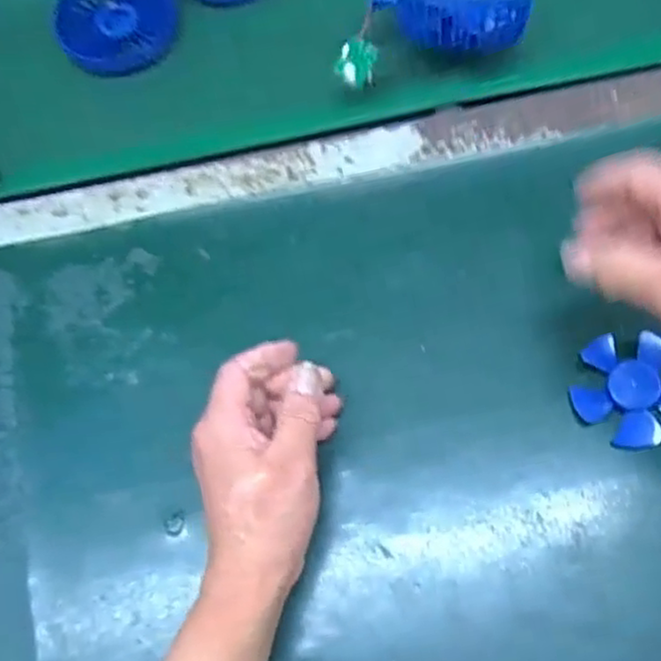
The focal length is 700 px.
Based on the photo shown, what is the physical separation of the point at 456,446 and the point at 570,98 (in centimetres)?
26.0

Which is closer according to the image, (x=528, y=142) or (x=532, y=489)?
(x=532, y=489)

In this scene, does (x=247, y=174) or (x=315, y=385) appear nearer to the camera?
(x=315, y=385)

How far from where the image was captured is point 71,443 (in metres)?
0.438

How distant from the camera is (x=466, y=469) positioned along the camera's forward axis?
0.412m

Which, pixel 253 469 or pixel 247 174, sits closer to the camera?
pixel 253 469

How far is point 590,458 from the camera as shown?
405mm

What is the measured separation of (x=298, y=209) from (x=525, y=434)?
20.8 centimetres

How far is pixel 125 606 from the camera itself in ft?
1.288

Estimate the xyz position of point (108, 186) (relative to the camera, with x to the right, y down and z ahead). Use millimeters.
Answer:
(-148, -94, 512)

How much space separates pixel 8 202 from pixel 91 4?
0.162 meters

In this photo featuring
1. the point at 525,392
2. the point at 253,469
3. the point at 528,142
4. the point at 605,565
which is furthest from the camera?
the point at 528,142

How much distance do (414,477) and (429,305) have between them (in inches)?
4.33

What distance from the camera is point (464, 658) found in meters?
0.365

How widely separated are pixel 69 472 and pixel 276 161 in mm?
244

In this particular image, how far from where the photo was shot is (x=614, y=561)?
37.7cm

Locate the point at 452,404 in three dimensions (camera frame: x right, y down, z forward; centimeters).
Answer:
(7.7, 4.7, 42.7)

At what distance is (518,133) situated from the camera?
19.36 inches

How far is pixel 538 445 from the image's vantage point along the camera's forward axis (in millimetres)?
411

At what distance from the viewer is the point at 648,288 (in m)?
0.330

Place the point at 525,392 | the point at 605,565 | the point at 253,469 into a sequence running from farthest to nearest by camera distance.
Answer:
the point at 525,392, the point at 605,565, the point at 253,469

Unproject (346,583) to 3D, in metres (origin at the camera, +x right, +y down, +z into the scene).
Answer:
(0.009, 0.147, 0.389)

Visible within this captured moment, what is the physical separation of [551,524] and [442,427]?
3.44 inches
